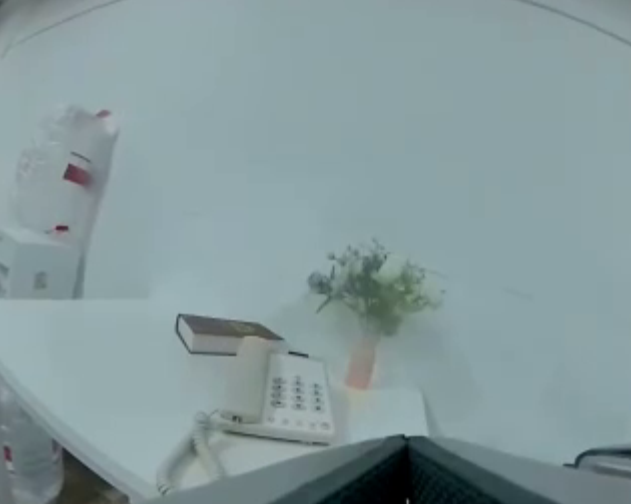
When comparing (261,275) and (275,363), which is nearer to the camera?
(275,363)

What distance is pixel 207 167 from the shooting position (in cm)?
101.5

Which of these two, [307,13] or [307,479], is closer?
[307,479]

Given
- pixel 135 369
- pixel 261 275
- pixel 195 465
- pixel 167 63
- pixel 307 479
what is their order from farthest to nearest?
pixel 167 63, pixel 261 275, pixel 135 369, pixel 195 465, pixel 307 479

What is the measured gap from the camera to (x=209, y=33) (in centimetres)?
116.9

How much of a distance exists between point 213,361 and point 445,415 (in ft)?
1.91

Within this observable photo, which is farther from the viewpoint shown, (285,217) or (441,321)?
(285,217)

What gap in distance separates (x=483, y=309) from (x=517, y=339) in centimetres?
12.5

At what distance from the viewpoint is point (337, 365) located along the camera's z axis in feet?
2.49

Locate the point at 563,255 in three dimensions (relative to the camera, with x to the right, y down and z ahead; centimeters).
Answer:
(65.4, -0.6, 63.2)

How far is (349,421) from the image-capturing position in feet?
1.52

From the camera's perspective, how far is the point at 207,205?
3.237 feet

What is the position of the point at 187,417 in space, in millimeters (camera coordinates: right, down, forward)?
(-182, 214, 377)

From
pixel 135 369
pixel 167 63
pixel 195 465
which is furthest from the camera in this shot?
pixel 167 63

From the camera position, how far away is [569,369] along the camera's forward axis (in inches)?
22.64

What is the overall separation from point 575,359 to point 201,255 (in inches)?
44.69

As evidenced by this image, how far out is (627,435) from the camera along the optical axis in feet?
1.53

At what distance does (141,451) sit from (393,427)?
0.38 meters

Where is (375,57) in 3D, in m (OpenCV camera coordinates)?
(0.165, -0.647, 0.908)

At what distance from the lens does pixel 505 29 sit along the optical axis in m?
0.79

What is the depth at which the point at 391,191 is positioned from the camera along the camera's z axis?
81.1cm

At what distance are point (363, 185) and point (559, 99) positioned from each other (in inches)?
27.02

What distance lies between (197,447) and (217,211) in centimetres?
76.3
